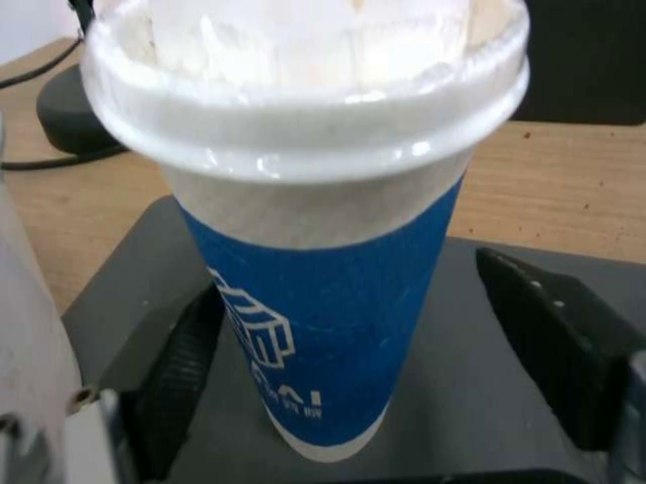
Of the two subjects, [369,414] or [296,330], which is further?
[369,414]

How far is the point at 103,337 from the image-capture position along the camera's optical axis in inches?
7.15

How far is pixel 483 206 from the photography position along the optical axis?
240 mm

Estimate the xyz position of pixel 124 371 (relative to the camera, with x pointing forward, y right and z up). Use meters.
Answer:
(0.080, -0.048, -0.023)

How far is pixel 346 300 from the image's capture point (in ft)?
0.25

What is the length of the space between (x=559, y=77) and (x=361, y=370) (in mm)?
295

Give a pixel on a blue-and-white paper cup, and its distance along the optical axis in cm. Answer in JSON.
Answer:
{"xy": [323, 295], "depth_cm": 7.4}

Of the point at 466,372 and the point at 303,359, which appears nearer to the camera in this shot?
the point at 303,359

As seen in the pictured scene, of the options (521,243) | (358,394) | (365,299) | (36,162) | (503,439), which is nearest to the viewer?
(365,299)

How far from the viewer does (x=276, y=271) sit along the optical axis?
6.7 cm

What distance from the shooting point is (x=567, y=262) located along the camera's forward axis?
20.2cm

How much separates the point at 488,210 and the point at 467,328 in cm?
9.1

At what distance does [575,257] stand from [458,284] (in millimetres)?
80

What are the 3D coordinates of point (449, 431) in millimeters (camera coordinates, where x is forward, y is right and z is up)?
(143, 55, -61)

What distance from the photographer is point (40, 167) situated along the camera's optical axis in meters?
0.30

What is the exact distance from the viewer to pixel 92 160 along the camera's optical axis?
30.4 cm

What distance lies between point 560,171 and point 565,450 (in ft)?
0.63

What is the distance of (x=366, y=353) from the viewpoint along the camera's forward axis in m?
0.09
